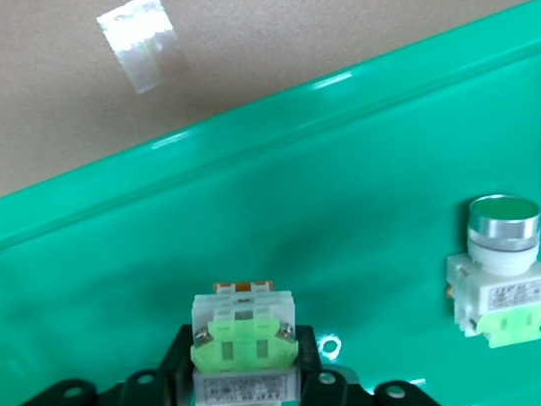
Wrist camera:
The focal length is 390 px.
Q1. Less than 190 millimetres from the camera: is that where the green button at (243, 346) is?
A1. yes

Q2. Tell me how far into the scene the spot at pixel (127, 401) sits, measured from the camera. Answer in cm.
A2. It's about 10.4 centimetres away.

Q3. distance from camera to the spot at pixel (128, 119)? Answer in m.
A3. Around 0.153 metres.

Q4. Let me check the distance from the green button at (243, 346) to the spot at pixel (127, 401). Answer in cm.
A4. Approximately 4.0 centimetres.

